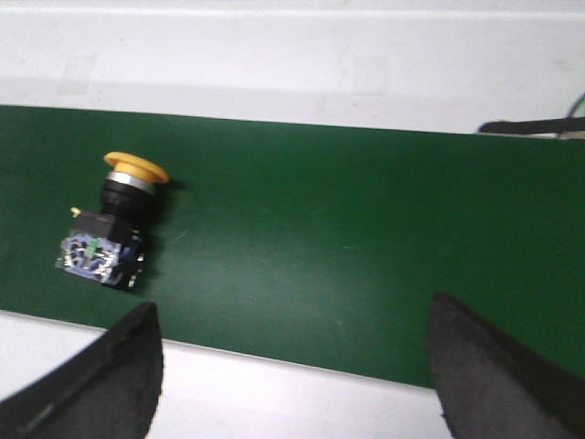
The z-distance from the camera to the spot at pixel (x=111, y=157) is 27.8 centimeters.
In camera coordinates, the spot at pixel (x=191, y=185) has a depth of 29.6 centimeters.
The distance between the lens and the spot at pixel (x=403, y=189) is 27.4 centimeters.
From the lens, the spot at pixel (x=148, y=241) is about 28.6 centimeters away.
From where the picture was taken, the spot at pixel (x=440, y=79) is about 37.8 centimeters away.
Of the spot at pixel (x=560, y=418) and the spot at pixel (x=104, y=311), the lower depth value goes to the spot at pixel (x=560, y=418).
